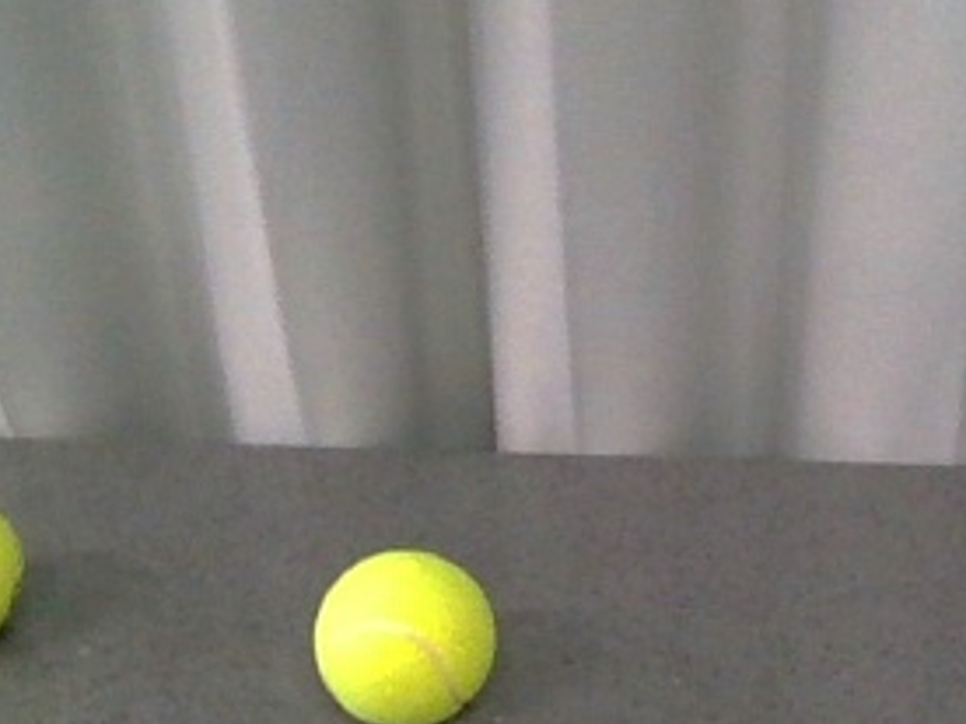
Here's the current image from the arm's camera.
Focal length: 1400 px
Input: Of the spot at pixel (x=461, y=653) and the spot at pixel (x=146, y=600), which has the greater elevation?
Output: the spot at pixel (x=461, y=653)
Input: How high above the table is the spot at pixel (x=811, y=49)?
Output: around 8.1 inches
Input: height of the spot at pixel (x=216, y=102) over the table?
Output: around 7.1 inches
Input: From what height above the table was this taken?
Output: around 13.8 inches
